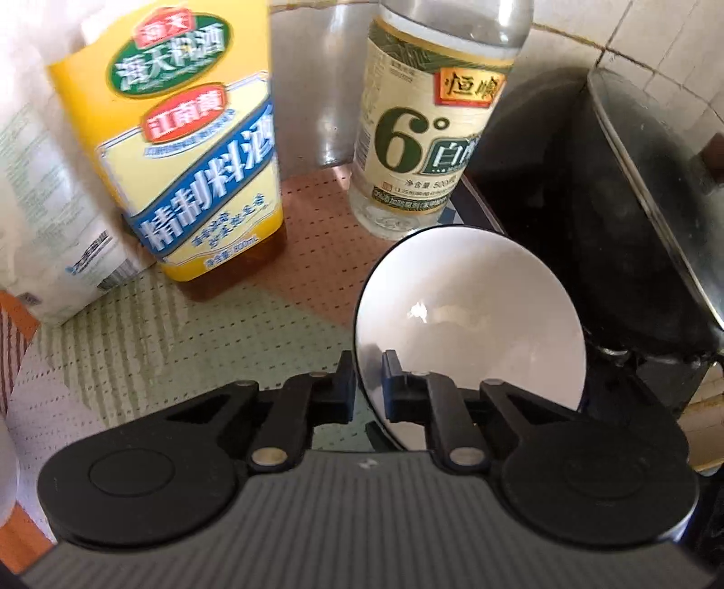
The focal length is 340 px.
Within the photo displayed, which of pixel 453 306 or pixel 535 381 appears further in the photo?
pixel 453 306

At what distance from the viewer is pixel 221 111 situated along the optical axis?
97 mm

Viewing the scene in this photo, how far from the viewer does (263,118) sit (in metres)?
0.115

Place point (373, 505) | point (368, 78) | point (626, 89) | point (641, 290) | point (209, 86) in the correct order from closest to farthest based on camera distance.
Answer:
point (373, 505) < point (209, 86) < point (368, 78) < point (641, 290) < point (626, 89)

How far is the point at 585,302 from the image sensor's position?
22.0 cm

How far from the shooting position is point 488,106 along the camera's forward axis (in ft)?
0.430

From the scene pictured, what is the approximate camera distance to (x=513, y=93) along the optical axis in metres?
0.236

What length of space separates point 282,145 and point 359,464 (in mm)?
199

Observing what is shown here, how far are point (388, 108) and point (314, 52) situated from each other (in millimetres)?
66

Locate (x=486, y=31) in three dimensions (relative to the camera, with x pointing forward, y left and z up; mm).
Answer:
(100, -47, 97)

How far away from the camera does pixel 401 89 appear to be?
123 mm

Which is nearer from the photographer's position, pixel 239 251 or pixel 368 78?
pixel 368 78

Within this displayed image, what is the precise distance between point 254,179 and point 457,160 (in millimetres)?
99

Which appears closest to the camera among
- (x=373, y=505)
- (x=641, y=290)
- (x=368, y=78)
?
(x=373, y=505)

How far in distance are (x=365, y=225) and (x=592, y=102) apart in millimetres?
180

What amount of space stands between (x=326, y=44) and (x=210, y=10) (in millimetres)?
105

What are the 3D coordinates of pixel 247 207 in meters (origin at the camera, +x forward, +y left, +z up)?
(0.146, 0.054, 0.033)

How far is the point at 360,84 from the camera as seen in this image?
0.184 m

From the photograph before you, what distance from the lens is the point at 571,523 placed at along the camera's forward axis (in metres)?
0.038

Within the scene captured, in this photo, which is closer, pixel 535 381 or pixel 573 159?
pixel 535 381

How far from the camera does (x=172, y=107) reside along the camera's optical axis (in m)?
0.082

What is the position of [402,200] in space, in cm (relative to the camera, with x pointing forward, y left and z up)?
(18.5, -2.0, 4.4)

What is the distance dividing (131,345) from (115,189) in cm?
11.7
